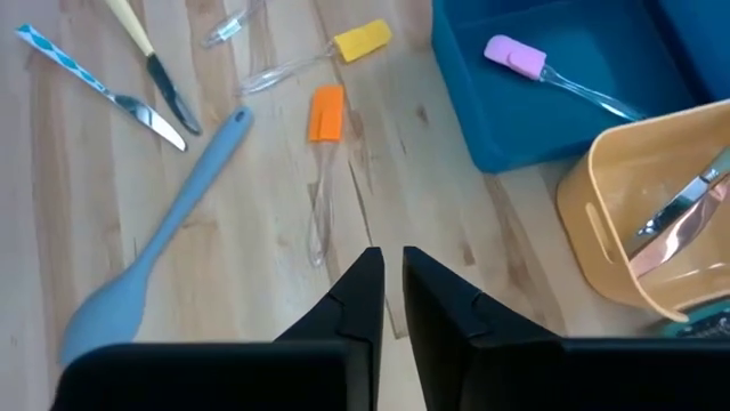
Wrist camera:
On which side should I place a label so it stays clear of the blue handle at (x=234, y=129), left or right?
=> right
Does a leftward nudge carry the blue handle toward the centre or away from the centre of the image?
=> away from the centre
